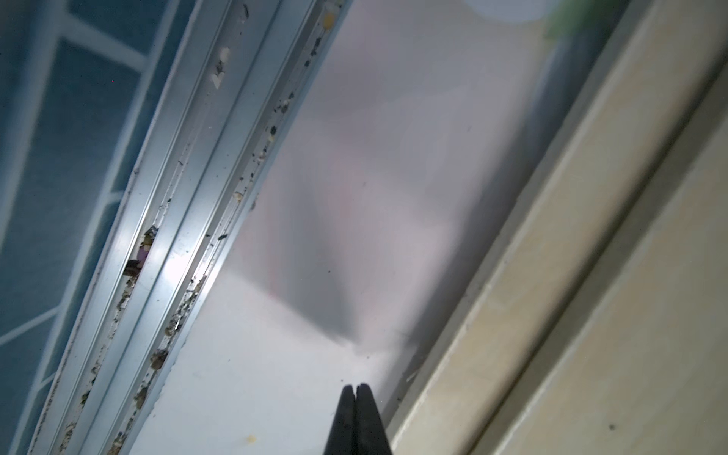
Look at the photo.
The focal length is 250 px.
Is the metal rail located at (178, 236) nearer than 60 millimeters to the camera or not? (Y/N)

N

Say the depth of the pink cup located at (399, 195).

Not in this picture

How far back from the lens is pixel (593, 375)?

Around 96 millimeters

